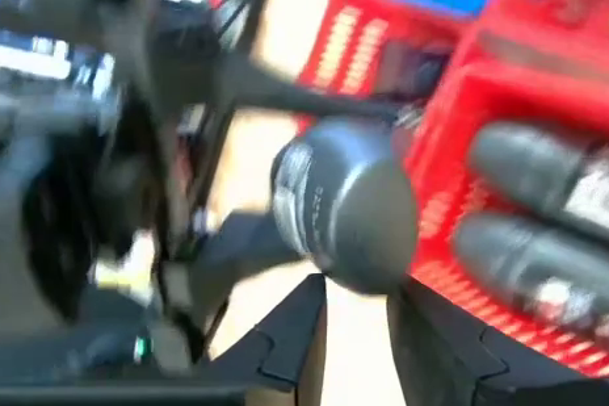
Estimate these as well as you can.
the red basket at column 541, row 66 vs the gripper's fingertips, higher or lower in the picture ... higher
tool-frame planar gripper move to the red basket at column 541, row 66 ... right 3.3 in / up 2.2 in
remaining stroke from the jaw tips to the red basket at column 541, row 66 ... 3.9 in
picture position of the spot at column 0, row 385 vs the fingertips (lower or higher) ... lower
